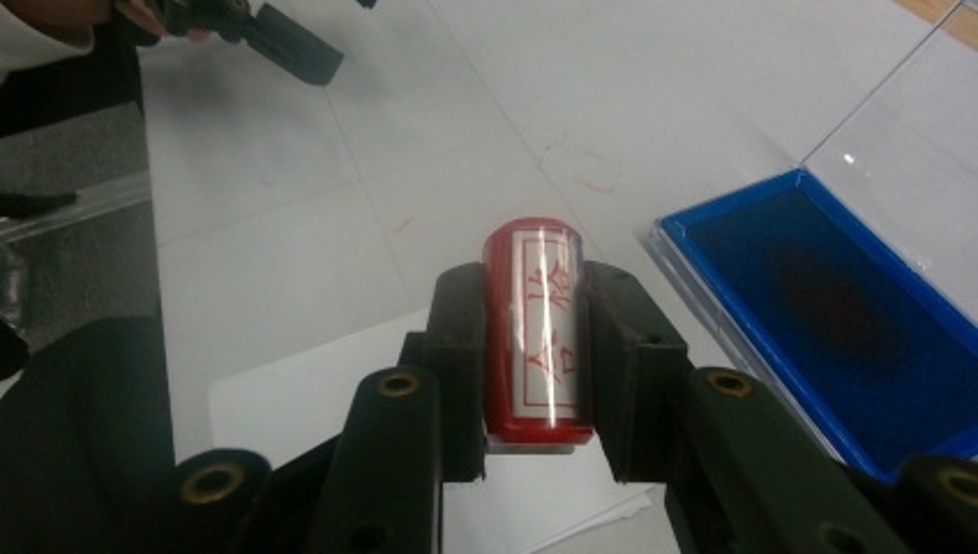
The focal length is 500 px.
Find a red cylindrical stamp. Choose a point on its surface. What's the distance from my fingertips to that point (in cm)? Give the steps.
Where the fingertips would meet: at (527, 305), depth: about 11.2 cm
Red cylindrical stamp: at (538, 416), depth: about 8.5 cm
Forward = object depth - fingertip depth = 8.5 - 11.2 = -2.7 cm
Right of the fingertips: about 0.0 cm
Down from the fingertips: about 1.7 cm
Total distance = sqrt(forward^2 + right^2 + down^2) = sqrt((-2.7)^2 + 0.0^2 + 1.7^2) = 3.2 cm
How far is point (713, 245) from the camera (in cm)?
22.3
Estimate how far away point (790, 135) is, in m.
0.282
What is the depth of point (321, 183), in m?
0.270
